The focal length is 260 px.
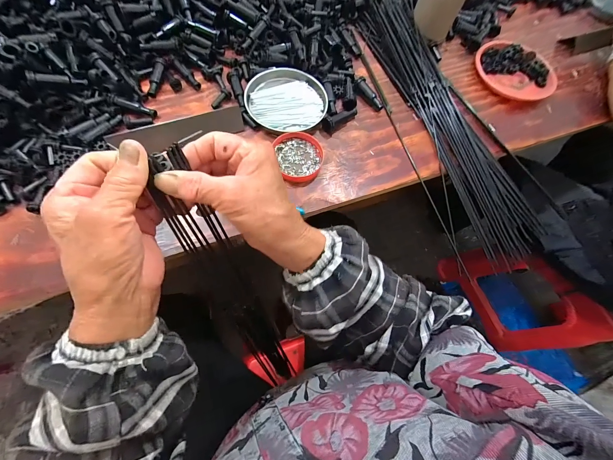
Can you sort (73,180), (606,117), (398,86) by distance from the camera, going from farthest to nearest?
(606,117)
(398,86)
(73,180)

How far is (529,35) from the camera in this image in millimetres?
666

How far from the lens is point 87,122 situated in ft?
1.259

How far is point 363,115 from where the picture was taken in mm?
468

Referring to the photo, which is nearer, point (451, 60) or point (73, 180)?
point (73, 180)

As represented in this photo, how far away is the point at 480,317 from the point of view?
1.008 meters

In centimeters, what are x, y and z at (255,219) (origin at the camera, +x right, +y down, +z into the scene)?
(-3.9, -0.8, 20.2)

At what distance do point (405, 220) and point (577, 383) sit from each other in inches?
35.99

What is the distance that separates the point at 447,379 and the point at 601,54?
848 millimetres

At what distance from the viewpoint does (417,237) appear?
1.195 metres

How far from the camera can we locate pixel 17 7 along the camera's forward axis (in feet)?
1.287

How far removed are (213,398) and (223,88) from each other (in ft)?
1.850

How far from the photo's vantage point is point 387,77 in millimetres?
503

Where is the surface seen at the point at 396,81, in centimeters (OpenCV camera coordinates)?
(17.1, -28.4, 50.3)

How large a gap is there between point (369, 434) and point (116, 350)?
190mm

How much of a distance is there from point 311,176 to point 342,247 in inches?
7.47

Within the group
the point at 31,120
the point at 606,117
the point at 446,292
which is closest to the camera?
the point at 31,120

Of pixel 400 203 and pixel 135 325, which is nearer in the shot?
pixel 135 325

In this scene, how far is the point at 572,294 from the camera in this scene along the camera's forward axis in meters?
0.700

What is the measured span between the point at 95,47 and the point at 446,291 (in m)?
1.296

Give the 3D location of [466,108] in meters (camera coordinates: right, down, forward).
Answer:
(0.293, -0.222, 0.483)

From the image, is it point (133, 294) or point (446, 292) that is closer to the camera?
point (133, 294)

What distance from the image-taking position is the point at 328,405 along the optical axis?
24.8 centimetres
